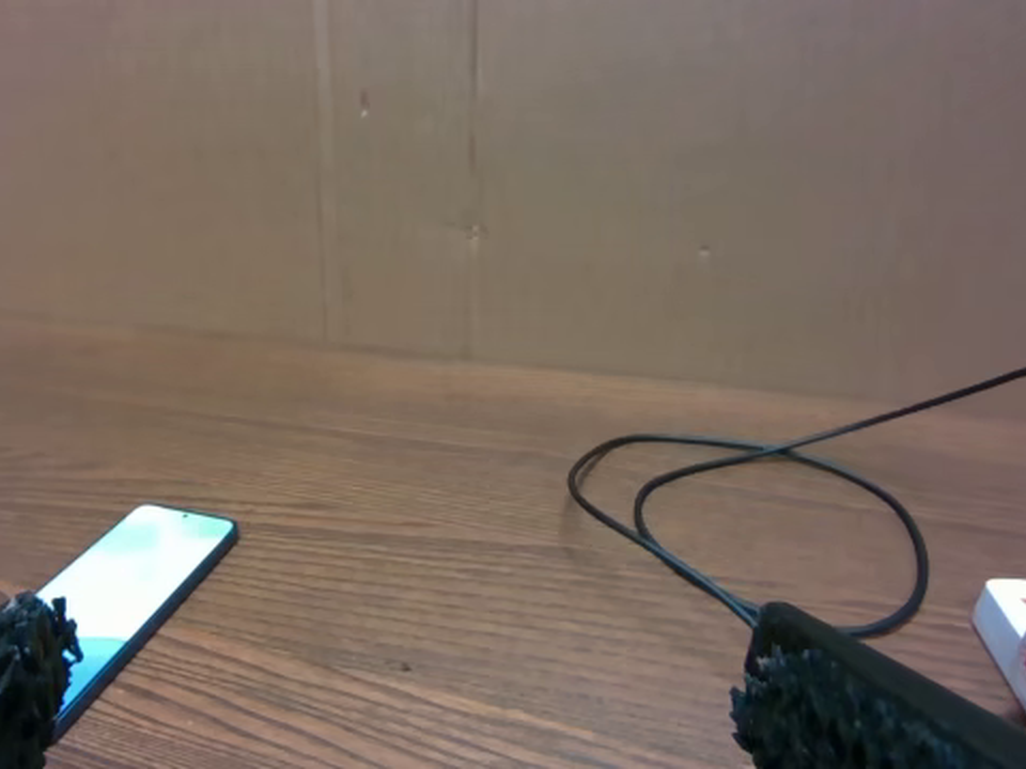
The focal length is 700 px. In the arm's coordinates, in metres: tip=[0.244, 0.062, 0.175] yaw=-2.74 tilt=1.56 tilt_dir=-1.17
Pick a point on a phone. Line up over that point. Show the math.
Phone: pixel (125, 586)
Where the gripper would land: below the picture
Gap right in the picture: about -0.160 m
Gap up in the picture: about 0.217 m
Picture right, in the arm's axes = (cos(yaw), sin(yaw)) = (cos(-2.74), sin(-2.74)) = (-0.920, -0.391)
Picture up, in the arm's axes = (-sin(yaw), cos(yaw)) = (0.391, -0.920)
Move = gap right * picture right + gap up * picture up = -0.160 * (-0.920, -0.391) + 0.217 * (0.391, -0.920) = (0.232, -0.137) m
New position = tip + move = (0.244, 0.062) + (0.232, -0.137) = (0.476, -0.075) m
Distance to move = sqrt(0.232^2 + (-0.137)^2) = 0.269 m
Lined up before the move (within 0.02 m)? 0.269 >= 0.02, so no
